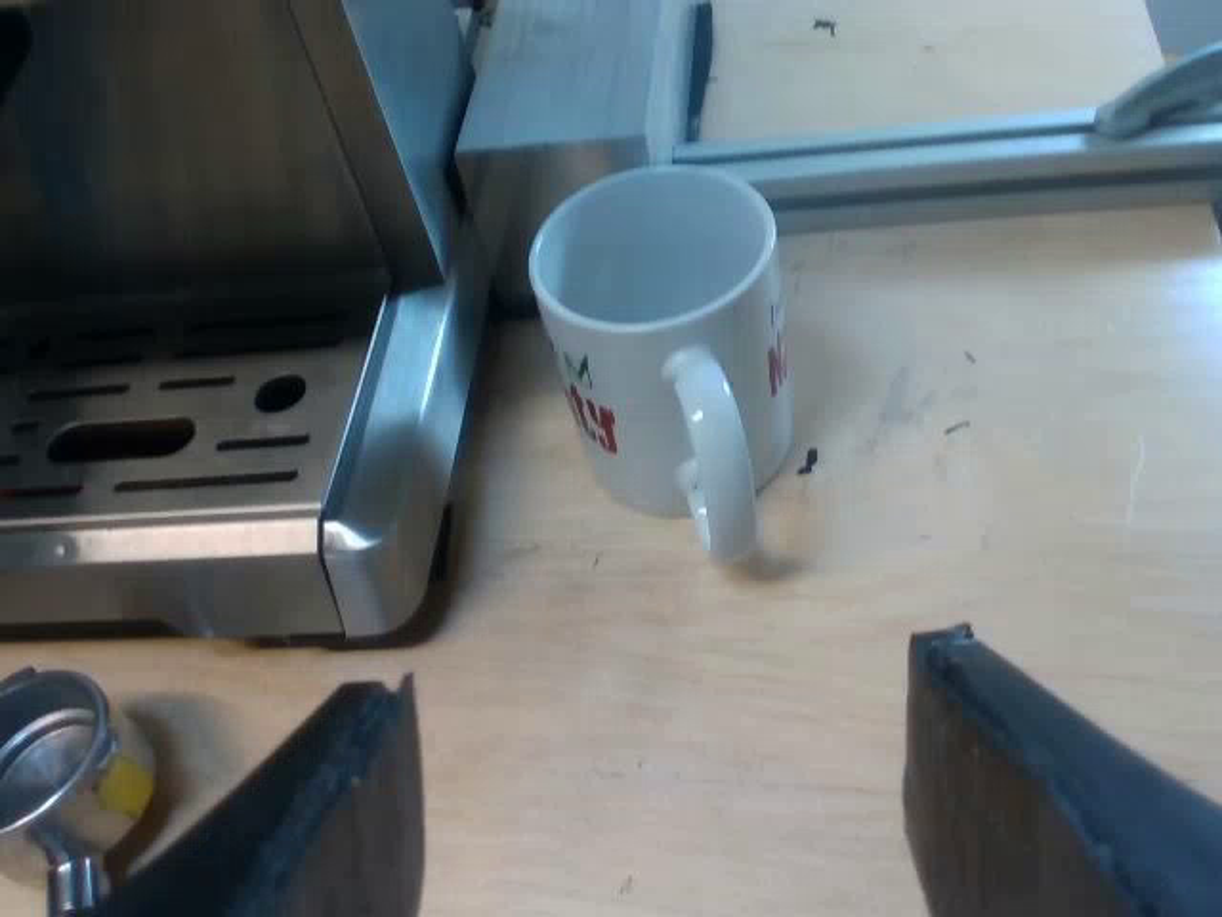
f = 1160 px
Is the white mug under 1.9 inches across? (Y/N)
N.
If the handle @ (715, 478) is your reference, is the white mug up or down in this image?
Up.
